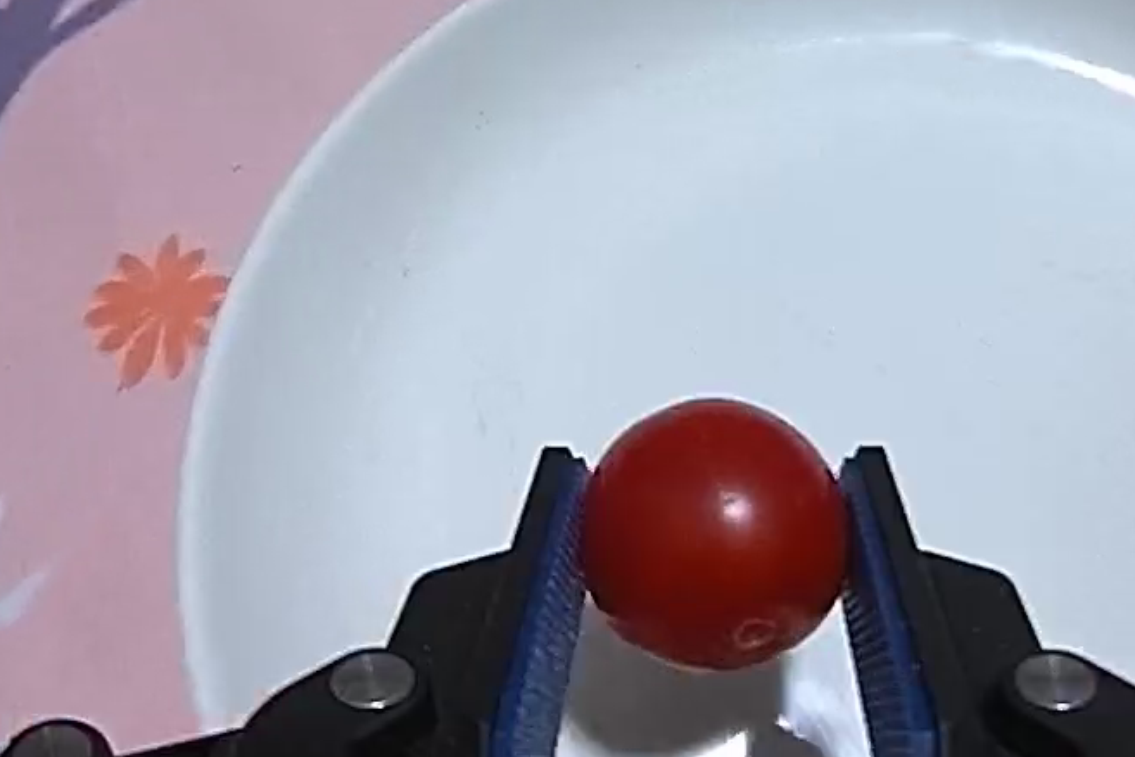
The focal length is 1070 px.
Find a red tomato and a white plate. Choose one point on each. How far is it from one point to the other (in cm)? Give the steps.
Red tomato: at (709, 521), depth ~ 10.6 cm
White plate: at (940, 178), depth ~ 21.6 cm
Gap in the image plane ~ 6.2 cm
Depth gap = 21.6 - 10.6 = 11.0 cm
Straight-line distance = sqrt(gap in the image plane**2 + depth gap**2) = sqrt(6.2**2 + 11.0**2) = 12.6 cm
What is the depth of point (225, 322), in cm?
15.4
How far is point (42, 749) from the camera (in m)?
0.060
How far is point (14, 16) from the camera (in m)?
0.242
